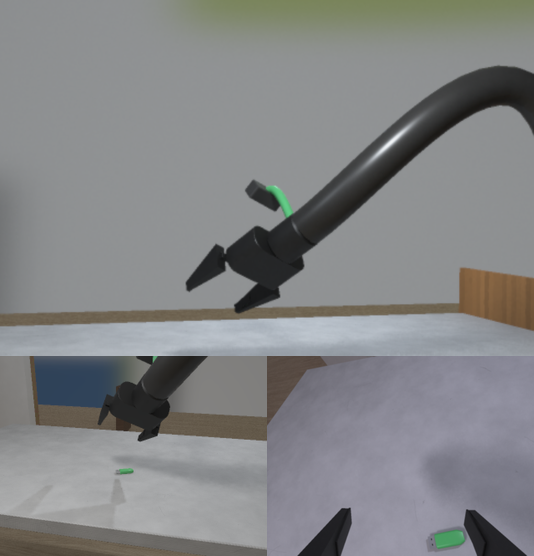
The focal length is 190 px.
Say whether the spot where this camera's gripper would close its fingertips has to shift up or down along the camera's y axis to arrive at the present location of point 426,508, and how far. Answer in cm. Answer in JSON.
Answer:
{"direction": "down", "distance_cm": 2.2}

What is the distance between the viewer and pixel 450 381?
0.373 m

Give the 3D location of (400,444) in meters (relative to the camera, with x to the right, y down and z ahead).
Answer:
(-0.001, -0.020, 0.341)

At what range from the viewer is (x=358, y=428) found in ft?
1.333

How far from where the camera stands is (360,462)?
1.165 ft

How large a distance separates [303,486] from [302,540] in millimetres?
106

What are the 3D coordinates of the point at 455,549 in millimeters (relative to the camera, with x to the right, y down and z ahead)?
(65, 111, 228)

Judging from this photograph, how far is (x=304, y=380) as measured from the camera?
24.83 inches

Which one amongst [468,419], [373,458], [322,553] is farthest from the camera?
[373,458]

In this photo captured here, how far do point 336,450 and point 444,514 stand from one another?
258 mm

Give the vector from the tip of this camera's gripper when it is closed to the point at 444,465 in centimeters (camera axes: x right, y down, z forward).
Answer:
(6.0, -3.5, 12.8)

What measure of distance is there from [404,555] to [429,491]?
89 mm

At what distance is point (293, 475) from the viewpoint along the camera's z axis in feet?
1.344

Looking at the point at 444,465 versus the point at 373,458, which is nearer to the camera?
the point at 444,465

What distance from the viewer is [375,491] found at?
1.019 ft

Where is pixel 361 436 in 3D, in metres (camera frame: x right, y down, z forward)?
(-0.080, -0.040, 0.391)

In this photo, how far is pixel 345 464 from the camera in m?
0.368

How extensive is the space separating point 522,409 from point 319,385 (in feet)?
1.745

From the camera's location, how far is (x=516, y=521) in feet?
0.718

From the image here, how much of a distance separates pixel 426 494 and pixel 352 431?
0.722ft

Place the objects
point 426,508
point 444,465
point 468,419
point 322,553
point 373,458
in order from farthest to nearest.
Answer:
point 373,458 > point 468,419 > point 444,465 > point 426,508 > point 322,553

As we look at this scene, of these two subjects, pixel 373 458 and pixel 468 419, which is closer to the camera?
pixel 468 419

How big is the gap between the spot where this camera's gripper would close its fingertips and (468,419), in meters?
0.215

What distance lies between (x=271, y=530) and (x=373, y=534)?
214mm

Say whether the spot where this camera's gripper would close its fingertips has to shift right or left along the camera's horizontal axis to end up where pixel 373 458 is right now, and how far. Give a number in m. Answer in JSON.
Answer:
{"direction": "left", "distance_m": 0.056}

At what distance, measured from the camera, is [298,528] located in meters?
0.333
